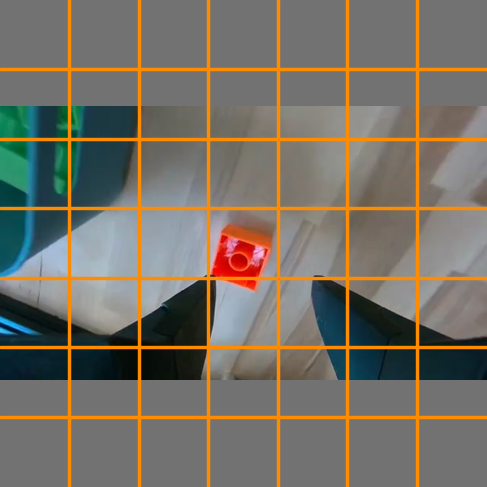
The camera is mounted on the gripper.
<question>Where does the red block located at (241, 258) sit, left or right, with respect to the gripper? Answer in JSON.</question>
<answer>{"value": "left"}</answer>
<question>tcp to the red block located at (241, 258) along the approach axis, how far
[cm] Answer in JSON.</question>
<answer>{"value_cm": 5}</answer>
